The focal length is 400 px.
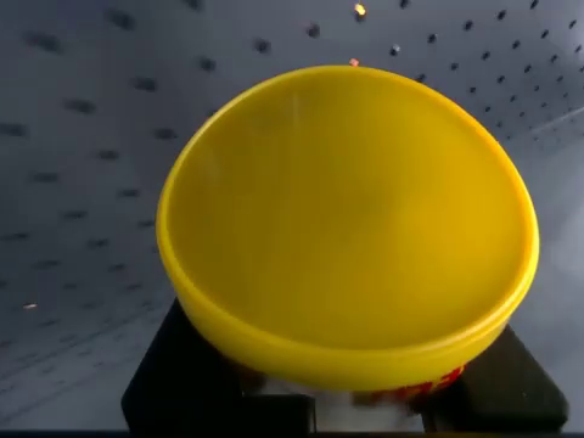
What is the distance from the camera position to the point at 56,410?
29.3 centimetres

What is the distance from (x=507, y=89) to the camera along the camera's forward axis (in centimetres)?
31.6

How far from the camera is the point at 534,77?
1.058ft

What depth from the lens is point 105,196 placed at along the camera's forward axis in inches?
8.50

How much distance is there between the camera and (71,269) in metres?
0.24

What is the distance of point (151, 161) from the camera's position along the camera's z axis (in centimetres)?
21.5

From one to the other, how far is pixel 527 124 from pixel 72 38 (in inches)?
14.31

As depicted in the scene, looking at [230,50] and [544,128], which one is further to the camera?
[544,128]

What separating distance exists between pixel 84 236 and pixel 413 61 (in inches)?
8.59

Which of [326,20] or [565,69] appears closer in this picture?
[326,20]

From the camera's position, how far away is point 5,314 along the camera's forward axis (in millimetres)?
232

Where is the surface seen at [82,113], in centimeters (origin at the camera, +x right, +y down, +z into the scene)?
(-9.5, -4.7, 18.2)

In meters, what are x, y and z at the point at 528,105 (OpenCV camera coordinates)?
(0.201, -0.097, 0.347)

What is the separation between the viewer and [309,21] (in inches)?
7.98

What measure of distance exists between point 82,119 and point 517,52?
288mm

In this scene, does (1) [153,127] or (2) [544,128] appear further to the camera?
(2) [544,128]

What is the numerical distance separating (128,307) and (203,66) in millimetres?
175

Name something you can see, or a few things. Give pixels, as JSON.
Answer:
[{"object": "yellow-lidded chip can", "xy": [349, 219]}]
